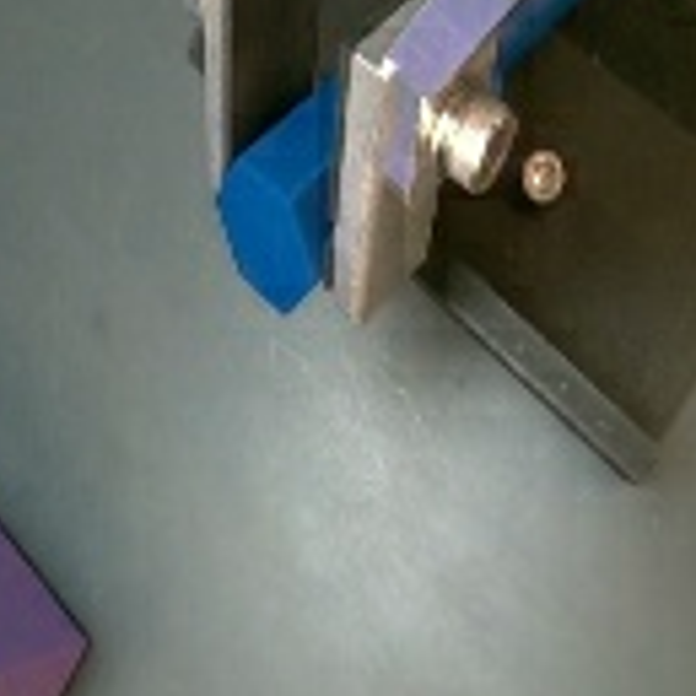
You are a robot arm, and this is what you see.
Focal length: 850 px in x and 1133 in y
A string stretched from point x=337, y=547 to point x=8, y=655 would measure 9cm.
The image puts point x=213, y=142 at a depth of 15cm.
The actual distance between point x=24, y=256 and point x=213, y=142 is close to 13cm.
